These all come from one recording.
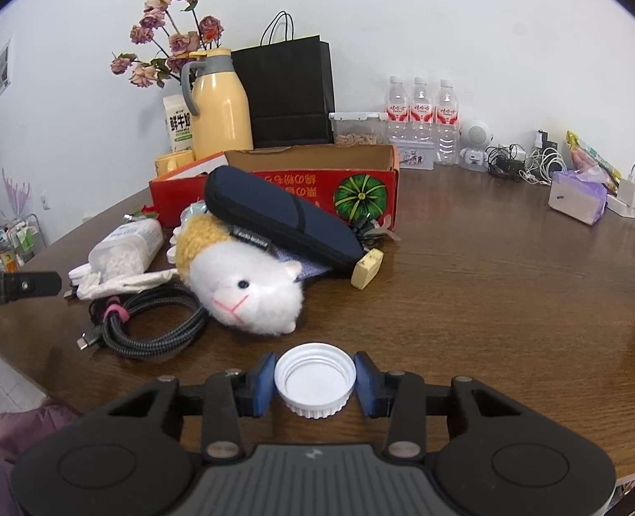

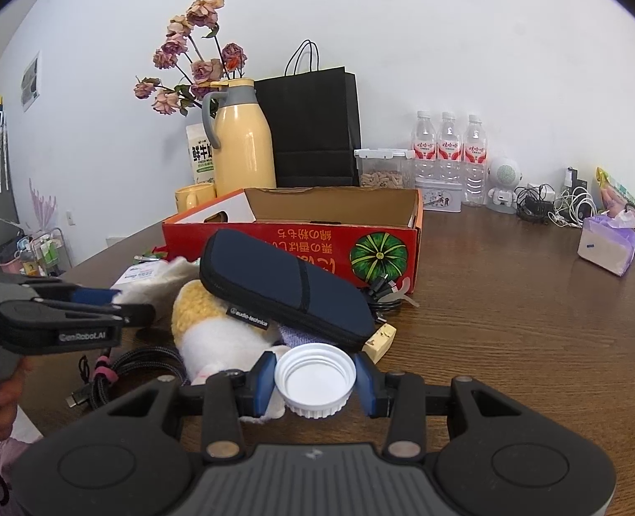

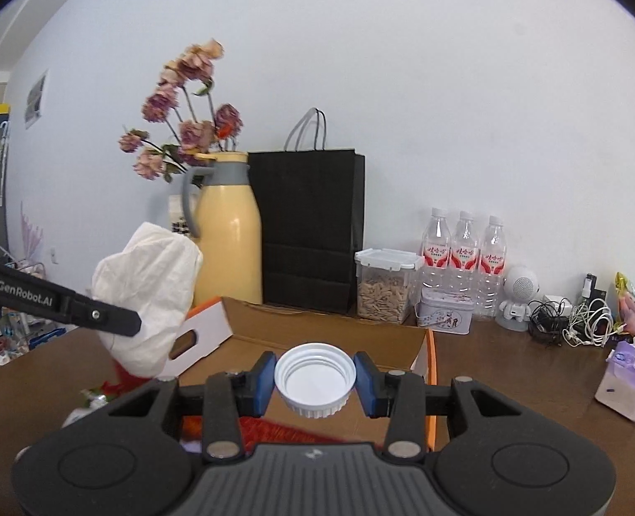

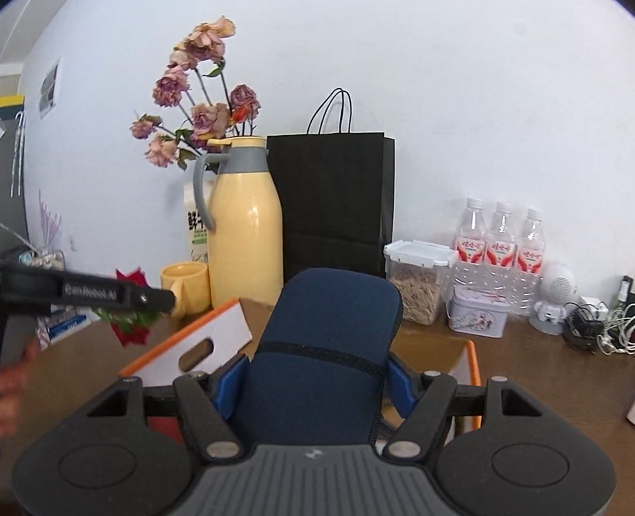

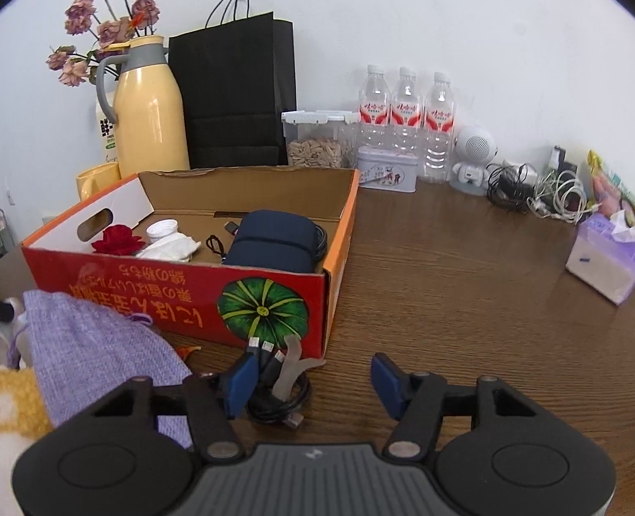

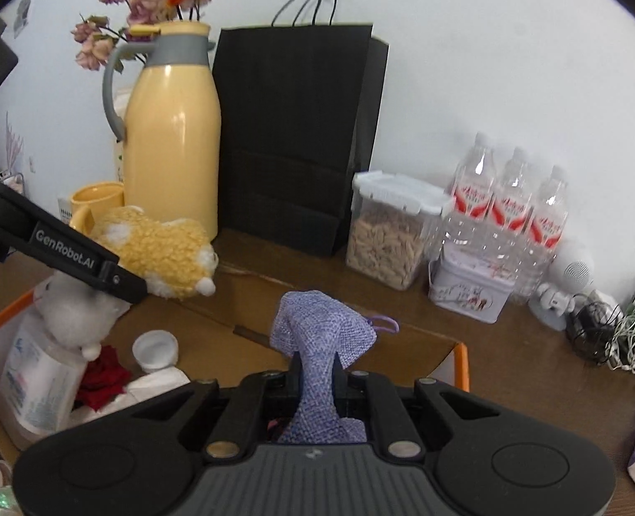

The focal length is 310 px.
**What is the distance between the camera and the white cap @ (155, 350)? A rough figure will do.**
around 221 mm

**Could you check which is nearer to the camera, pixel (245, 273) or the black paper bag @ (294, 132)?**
pixel (245, 273)

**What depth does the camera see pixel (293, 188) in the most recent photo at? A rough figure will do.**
around 422 mm

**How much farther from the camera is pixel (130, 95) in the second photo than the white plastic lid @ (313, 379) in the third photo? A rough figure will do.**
804 mm

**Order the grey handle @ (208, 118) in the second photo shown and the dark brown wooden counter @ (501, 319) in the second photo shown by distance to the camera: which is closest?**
the dark brown wooden counter

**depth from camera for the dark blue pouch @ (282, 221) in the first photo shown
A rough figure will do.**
around 216 mm

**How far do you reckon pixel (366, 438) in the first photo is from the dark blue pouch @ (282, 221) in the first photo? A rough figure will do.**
around 150 mm

